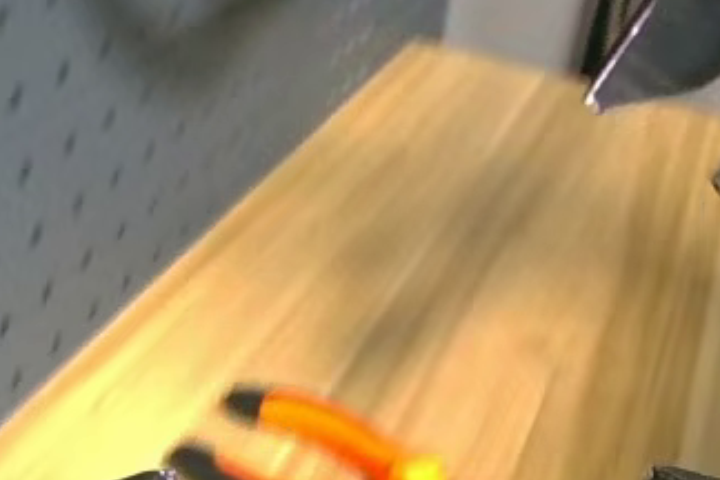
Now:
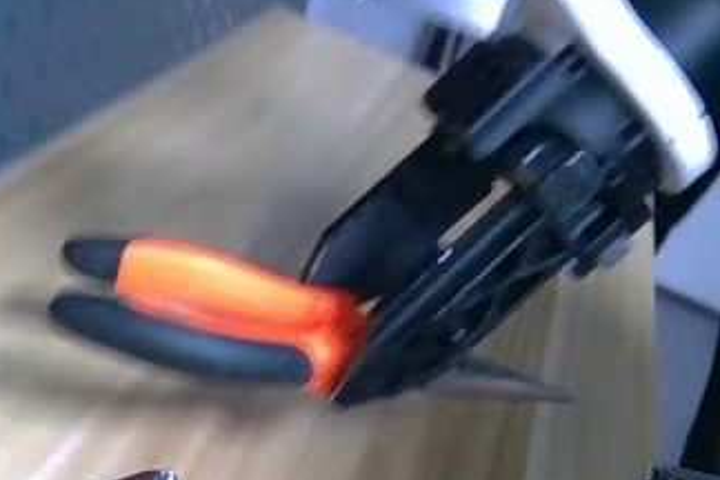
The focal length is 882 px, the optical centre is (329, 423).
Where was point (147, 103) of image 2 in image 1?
[287, 176]
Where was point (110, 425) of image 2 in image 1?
out of view
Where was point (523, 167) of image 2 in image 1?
moved
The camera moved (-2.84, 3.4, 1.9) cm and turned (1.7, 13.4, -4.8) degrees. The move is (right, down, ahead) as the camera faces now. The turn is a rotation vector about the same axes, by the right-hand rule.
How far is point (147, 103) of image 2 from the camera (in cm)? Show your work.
Same point in image 1: (287, 176)
Lens distortion: small
With the camera's turn undone = (287, 176) rotated by (-1.7, -13.4, 4.8) degrees = (96, 184)
Shift in y = 184 − 103 = 81 px
Pixels from centre = 184 − 423 = -239 px
Depth = (focal length × move down − pixels from centre × move ahead) / shift = (882 × 3.4 − (-239) × 1.9) / 81 = (2998.8 − (-454.1)) / 81 = 3452.9 / 81 = 42.6 cm
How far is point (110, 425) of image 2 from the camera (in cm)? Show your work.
Same point in image 1: out of view, so can't triangulate
Depth ≈ 26.1 cm
